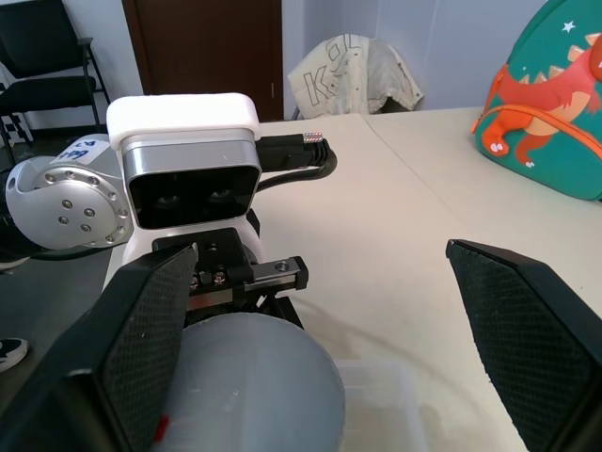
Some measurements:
How far back from the lens is the dinosaur backpack at [551, 104]?
Options: 5.4 in | 10.1 in | 35.2 in | 18.9 in
Answer: 18.9 in
depth of the grey lid at [246, 385]
Options: 4.7 in | 2.1 in | 3.2 in
Answer: 3.2 in
Distance, the surface at [235, 306] to the surface at [550, 422]?
Options: 2.9 in | 6.3 in | 4.3 in | 2.0 in
Answer: 4.3 in
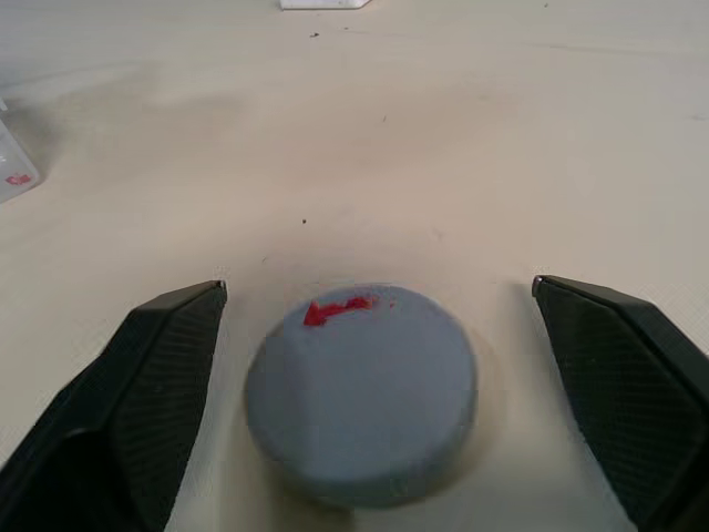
How far back from the lens is the lid at [361, 391]?
Options: 13.9 in | 3.0 in | 6.5 in
Answer: 3.0 in
depth of the surface at [183, 484]
Options: 6.2 in | 1.7 in | 11.7 in | 3.3 in
Answer: 3.3 in
Distance, the surface at [126, 325] to the lid at [361, 391]?
Options: 2.5 in | 1.6 in
Answer: 1.6 in
